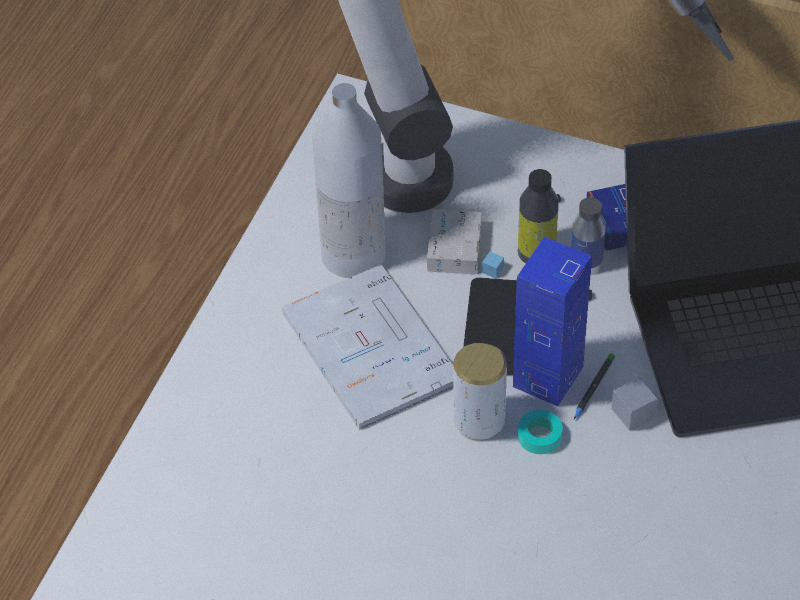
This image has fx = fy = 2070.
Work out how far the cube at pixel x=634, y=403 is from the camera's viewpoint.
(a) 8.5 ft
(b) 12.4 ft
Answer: a
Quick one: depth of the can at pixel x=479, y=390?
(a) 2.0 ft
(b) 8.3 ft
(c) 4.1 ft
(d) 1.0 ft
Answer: b
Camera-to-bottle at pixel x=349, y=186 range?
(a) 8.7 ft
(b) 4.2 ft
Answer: a
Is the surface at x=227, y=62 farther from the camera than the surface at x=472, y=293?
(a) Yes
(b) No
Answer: a
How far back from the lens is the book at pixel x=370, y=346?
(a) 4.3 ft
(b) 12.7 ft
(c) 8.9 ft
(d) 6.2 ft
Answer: c
